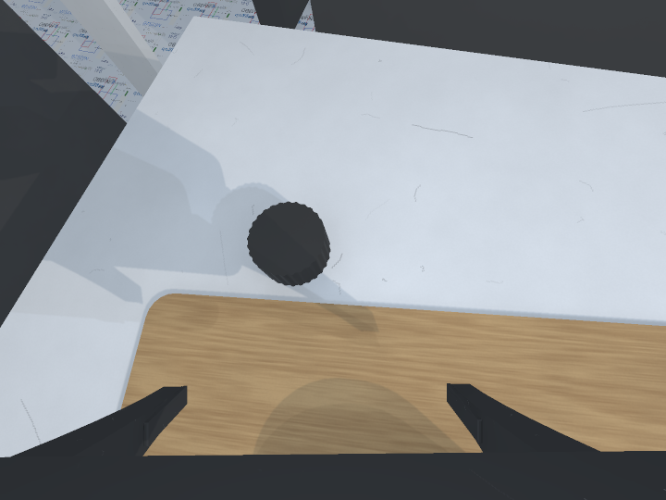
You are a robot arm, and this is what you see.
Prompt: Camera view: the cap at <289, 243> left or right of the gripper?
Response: left

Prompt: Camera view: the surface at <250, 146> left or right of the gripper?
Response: left

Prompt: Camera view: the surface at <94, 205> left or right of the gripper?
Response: left

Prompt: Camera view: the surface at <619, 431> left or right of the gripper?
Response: right

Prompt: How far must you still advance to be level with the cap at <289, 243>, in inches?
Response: 1.5 inches

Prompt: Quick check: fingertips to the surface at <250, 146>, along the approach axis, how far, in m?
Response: 0.088 meters

